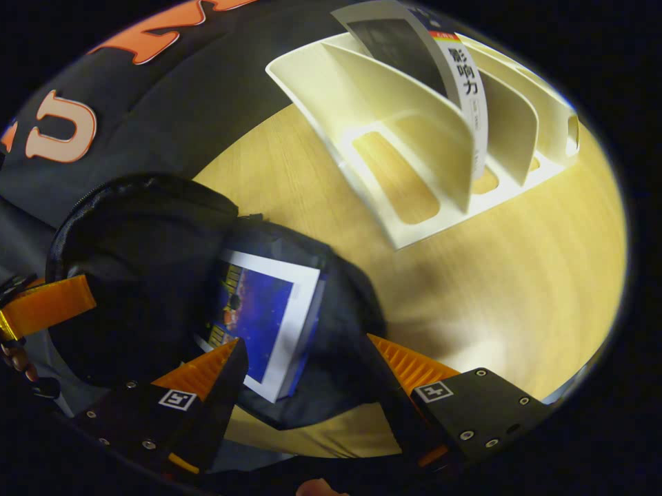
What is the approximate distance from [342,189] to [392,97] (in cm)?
18.5

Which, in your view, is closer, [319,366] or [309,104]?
[319,366]

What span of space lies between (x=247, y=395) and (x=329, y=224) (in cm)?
25.5

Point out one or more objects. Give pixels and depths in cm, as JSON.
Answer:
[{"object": "black schoolbag", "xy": [141, 276], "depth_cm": 13.6}, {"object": "white bookshelf", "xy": [404, 145], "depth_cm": 24.7}]

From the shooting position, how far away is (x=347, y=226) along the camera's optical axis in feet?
0.801

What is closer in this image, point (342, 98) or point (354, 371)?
point (354, 371)

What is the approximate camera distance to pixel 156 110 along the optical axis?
0.956ft

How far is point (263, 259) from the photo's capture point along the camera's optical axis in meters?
0.223

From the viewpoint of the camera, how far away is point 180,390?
60mm

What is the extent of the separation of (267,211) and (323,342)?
0.228 m

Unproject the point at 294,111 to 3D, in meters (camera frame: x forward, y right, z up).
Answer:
(0.431, -0.072, 0.374)

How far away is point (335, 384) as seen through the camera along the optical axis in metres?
0.166

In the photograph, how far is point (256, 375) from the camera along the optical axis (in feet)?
0.604

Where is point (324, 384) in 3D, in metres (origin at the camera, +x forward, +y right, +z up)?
(0.169, 0.000, -0.144)

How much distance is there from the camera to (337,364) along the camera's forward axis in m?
0.173

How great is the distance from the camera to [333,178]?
0.282 meters

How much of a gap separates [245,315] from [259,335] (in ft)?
0.103

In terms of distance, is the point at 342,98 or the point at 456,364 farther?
the point at 342,98
